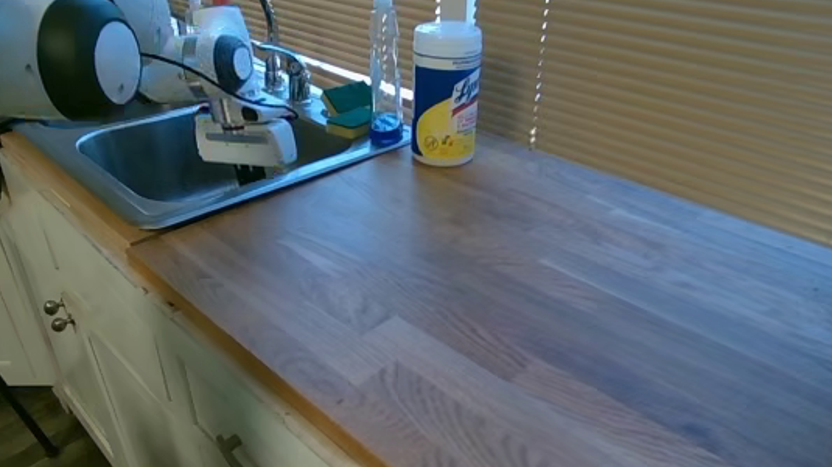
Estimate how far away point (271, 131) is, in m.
0.977
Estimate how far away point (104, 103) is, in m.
0.522
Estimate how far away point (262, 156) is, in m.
1.020
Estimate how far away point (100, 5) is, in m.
0.506
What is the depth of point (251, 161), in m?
1.038
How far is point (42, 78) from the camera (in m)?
0.487
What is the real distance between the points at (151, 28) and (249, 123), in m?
0.340
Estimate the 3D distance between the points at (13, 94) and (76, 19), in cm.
8.4
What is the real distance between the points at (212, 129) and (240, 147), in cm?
6.4
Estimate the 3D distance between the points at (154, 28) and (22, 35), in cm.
19.6
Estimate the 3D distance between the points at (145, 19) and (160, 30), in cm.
2.5
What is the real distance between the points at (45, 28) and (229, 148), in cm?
57.5
